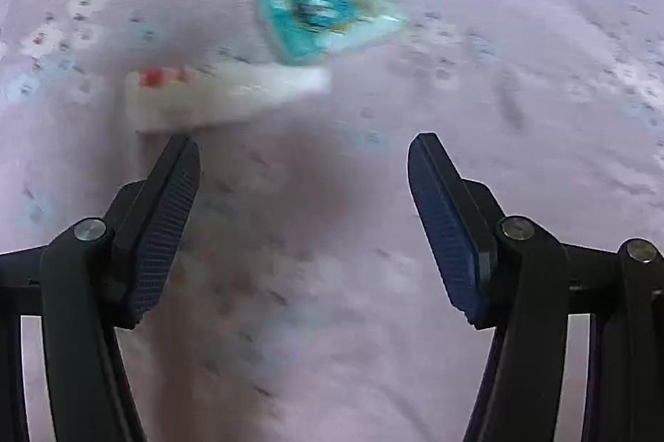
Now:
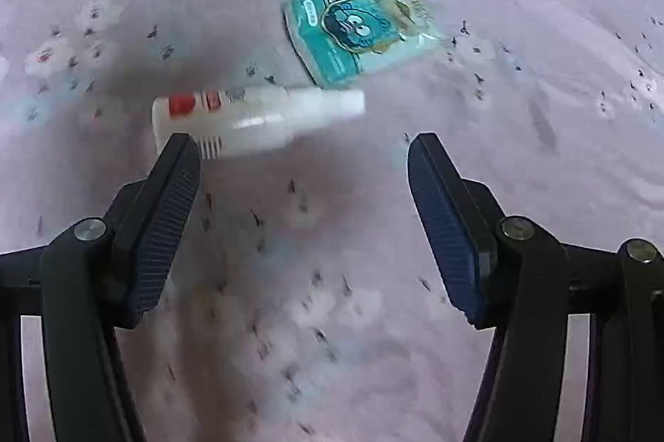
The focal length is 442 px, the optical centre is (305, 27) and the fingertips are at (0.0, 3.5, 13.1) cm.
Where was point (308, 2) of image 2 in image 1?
out of view
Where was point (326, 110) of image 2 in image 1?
[289, 85]
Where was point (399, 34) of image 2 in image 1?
[360, 16]
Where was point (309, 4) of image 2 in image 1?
out of view
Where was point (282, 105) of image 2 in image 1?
[248, 81]
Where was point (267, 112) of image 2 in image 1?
[233, 87]
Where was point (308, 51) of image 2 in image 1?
[273, 31]
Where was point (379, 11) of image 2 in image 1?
out of view
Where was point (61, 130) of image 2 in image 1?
[51, 103]
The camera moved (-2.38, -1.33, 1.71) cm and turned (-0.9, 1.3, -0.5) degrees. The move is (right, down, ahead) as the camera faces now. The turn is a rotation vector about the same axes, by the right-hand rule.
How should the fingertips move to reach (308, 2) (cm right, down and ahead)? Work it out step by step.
Same point in image 1: out of view, so can't triangulate
Depth: about 23.4 cm
Right of the camera = (x - centre x) * depth / focal length = (308 - 305) * 23.4 / 442 = 0.2 cm
Down from the camera = (y - centre y) * depth / focal length = (2 - 27) * 23.4 / 442 = -1.3 cm
Offset = (right, down, depth) - fingertips = (0.2, -1.3, 23.4) - (0.0, 3.5, 13.1) = (0.2, -4.8, 10.3) cm
Between the fingers? no
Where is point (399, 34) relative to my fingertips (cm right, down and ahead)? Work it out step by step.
Same point in image 1: (360, 16)
Lens distortion: small
Without the rotation = (360, 16) rotated by (0.9, -1.3, 0.5) degrees = (350, 10)
Disparity in x = 350 - 399 = -49 px
Pixels from centre = 350 - 305 = 45 px
Depth = (focal length * move right - pixels from centre * move ahead) / disparity = (442 * (-2.38) - 45 * 1.71) / (-49) = (-1051.96 - 76.95) / (-49) = -1128.91 / (-49) = 23.0 cm
Right of the camera = (x - centre x) * depth / focal length = (399 - 305) * 23.0 / 442 = 4.9 cm
Down from the camera = (y - centre y) * depth / focal length = (34 - 27) * 23.0 / 442 = 0.4 cm
Offset = (right, down, depth) - fingertips = (4.9, 0.4, 23.0) - (0.0, 3.5, 13.1) = (4.9, -3.1, 9.9) cm
Between the fingers? no
